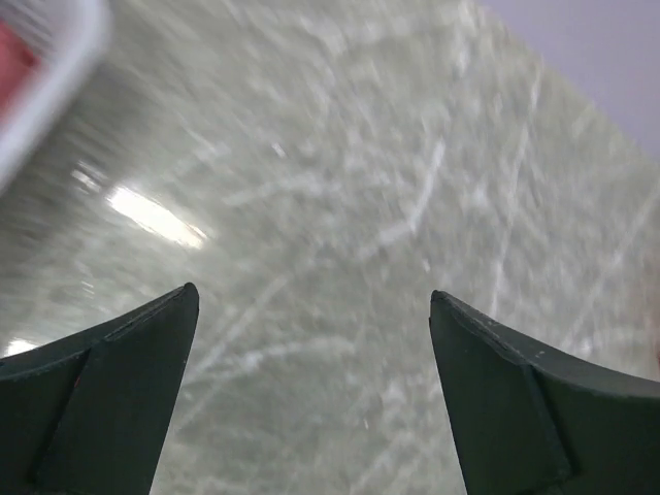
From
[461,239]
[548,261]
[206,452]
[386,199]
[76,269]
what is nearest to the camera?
[76,269]

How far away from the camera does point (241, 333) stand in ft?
1.084

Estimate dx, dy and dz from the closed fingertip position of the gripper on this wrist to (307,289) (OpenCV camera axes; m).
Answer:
(-0.012, 0.016, 0.202)

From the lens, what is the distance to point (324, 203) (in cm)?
36.2

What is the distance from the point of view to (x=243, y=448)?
32.5cm

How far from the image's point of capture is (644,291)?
499 millimetres

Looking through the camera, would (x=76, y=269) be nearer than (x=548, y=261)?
Yes

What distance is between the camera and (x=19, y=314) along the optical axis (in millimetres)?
279

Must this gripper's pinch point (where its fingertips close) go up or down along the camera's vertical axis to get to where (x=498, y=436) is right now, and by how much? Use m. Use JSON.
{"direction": "down", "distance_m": 0.024}

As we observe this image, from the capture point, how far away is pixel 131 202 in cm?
30.8

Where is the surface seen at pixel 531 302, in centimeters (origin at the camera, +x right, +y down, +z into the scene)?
(22.1, 5.7, 43.6)

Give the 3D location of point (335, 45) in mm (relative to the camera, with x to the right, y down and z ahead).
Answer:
(7, -191, 376)

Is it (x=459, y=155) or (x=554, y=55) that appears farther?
(x=554, y=55)

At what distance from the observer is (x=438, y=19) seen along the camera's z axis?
418 mm

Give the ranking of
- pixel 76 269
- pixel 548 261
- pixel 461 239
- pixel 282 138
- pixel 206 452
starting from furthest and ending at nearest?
pixel 548 261 > pixel 461 239 > pixel 282 138 > pixel 206 452 > pixel 76 269

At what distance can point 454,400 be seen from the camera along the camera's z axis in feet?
0.397

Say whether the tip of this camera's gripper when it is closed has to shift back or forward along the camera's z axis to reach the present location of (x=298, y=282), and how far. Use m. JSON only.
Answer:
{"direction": "forward", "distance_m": 0.200}

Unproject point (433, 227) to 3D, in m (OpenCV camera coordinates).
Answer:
(0.104, -0.023, 0.399)

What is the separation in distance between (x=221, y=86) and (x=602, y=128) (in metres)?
0.456

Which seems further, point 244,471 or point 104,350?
point 244,471

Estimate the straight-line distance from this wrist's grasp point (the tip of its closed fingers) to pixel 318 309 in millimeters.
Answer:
207

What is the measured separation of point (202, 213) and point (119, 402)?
245 mm

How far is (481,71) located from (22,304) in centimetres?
47.0

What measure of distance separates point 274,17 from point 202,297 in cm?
25.4

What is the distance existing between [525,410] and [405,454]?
339 millimetres

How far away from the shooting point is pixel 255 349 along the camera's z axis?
33.3 centimetres

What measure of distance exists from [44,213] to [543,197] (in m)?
0.478
